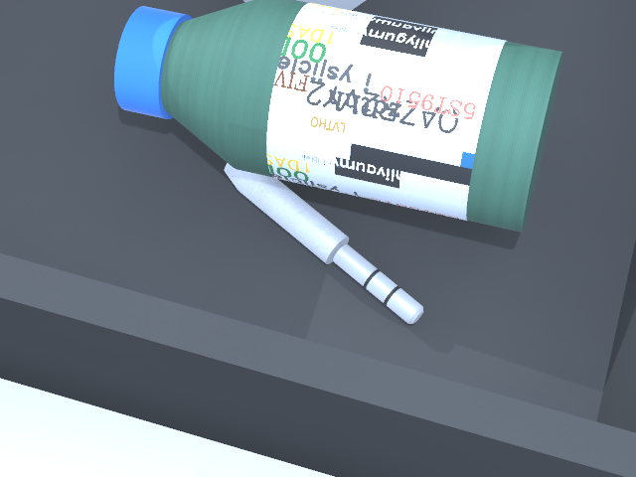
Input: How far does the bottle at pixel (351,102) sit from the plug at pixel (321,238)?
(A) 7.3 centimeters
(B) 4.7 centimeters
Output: B
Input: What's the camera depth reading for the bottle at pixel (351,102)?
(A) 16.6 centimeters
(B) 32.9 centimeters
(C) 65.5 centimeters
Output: B
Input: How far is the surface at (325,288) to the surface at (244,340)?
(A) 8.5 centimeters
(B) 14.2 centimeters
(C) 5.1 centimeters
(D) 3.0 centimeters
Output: A
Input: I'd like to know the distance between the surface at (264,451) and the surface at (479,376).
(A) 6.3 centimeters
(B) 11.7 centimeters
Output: A
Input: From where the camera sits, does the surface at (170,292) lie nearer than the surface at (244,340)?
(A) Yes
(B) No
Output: B
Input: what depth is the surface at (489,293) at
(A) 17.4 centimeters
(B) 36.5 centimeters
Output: B
